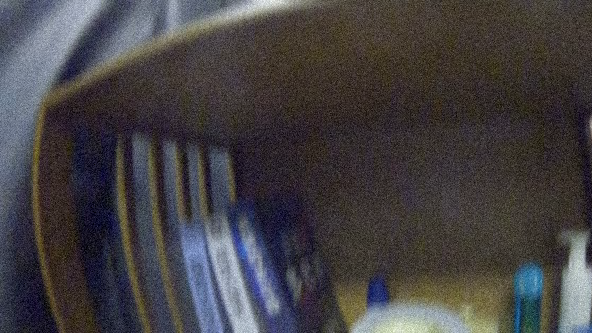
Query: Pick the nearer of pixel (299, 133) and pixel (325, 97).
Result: pixel (325, 97)
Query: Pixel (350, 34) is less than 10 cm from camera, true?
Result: no
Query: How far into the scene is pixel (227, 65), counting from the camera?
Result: 25 cm
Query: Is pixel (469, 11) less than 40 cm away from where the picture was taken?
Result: yes
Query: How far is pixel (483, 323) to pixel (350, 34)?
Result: 39 cm
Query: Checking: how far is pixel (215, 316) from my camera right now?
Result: 37 cm
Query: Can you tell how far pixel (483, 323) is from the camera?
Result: 33 cm
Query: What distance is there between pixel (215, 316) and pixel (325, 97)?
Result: 30 cm
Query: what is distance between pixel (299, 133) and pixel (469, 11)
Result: 34 cm
